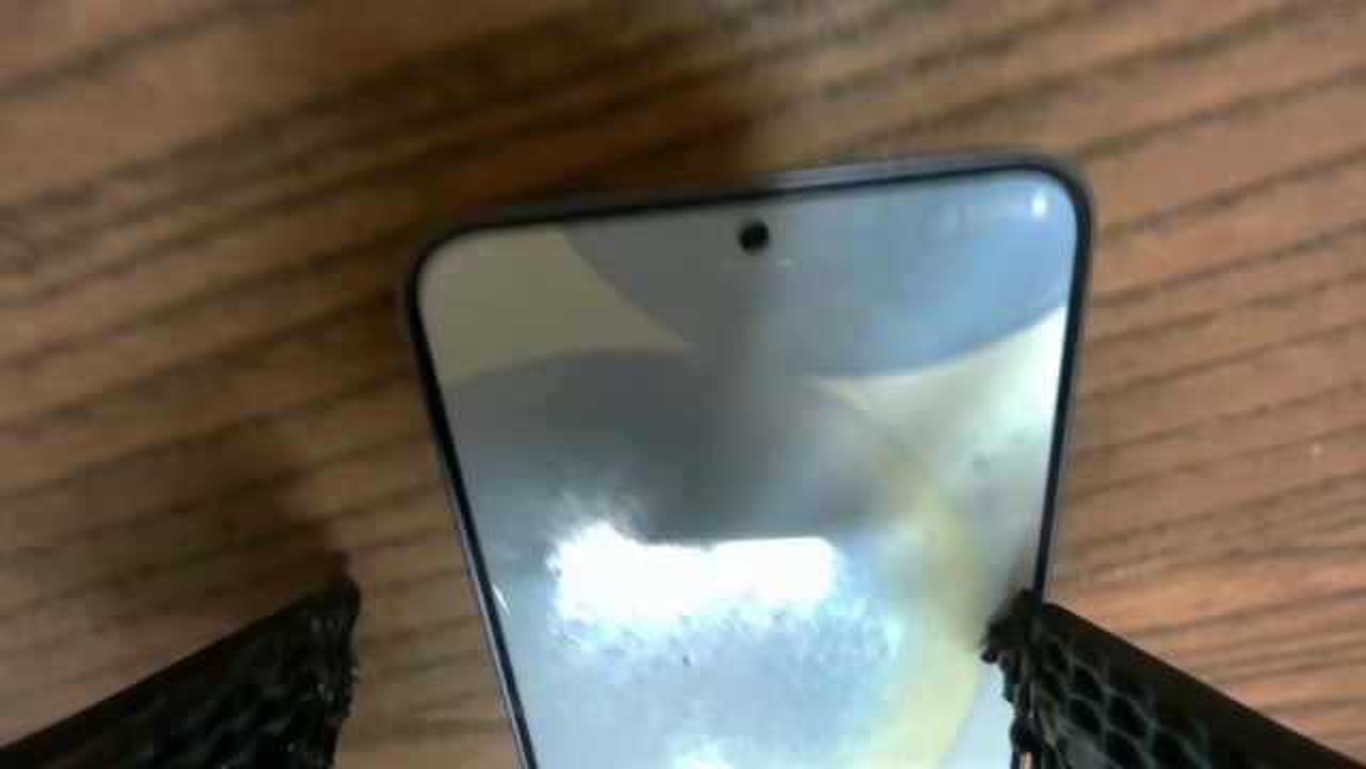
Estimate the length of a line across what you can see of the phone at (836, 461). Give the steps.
Physical span ≈ 7.6 cm
Opposite edges: (445, 461), (1059, 461)
Apparent span = 1059 − 445 = 614 px
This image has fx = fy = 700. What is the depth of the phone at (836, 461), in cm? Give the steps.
Depth = focal length × physical span / apparent span = 700 × 7.6 / 614 = 8.7 cm
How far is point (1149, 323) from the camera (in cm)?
9.0
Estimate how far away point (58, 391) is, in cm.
8.0
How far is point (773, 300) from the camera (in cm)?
7.6
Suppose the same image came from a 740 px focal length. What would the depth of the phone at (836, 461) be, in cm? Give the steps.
Depth = focal length × physical span / apparent span = 740 × 7.6 / 614 = 9.2 cm
